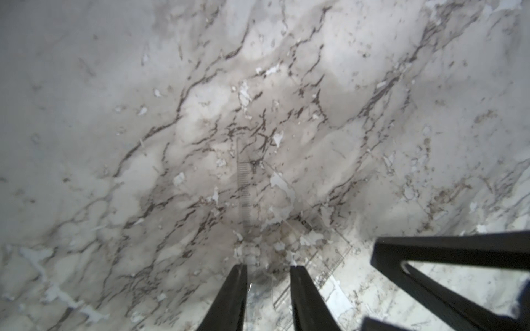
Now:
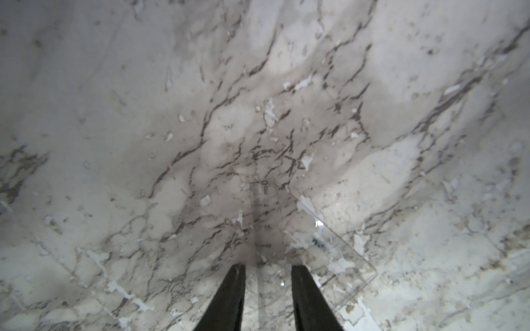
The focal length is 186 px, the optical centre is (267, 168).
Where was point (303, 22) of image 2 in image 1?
[271, 20]
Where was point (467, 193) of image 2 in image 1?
[400, 166]
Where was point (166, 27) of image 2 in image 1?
[146, 6]
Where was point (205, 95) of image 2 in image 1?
[183, 72]
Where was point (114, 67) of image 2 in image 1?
[85, 36]
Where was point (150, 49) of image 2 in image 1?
[128, 23]
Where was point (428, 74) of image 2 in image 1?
[364, 71]
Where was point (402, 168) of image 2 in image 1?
[353, 146]
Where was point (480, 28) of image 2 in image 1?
[393, 43]
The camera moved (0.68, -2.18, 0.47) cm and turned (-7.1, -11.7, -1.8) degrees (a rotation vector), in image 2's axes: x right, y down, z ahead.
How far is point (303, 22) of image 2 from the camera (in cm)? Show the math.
Match in image 1: (271, 20)
Lens distortion: small, but non-square pixels can throw off triangulation
Depth by eye ≈ 7.0 cm
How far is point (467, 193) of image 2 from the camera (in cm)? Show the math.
Match in image 1: (400, 166)
Lens distortion: small
Corrected for the turn = (400, 166) rotated by (7.1, 11.7, 1.8) degrees = (470, 146)
Shift in y = 146 − 193 = -47 px
Pixels from centre = 146 − 168 = -22 px
Depth = (focal length × move down − pixels from centre × move ahead) / shift = (186 × (-2.18) − (-22) × 0.47) / (-47) = (-405.48 − (-10.34)) / (-47) = -395.14 / (-47) = 8.4 cm
